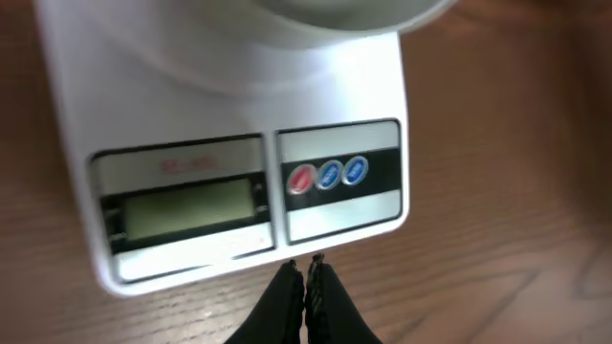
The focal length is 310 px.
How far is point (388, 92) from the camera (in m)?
0.16
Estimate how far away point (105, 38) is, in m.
0.11
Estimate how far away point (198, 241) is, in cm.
13.5
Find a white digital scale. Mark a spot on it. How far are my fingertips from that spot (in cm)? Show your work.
Where the fingertips would meet: at (305, 282), depth ≈ 9.5 cm
White digital scale: at (234, 137), depth ≈ 13.4 cm
Forward = object depth − fingertip depth = 13.4 − 9.5 = 3.9 cm
Right of the fingertips ≈ -3.1 cm
Down from the fingertips ≈ -4.9 cm
Distance = √(forward² + right² + down²) = √(3.9² + (-3.1)² + (-4.9)²) = 7.0 cm
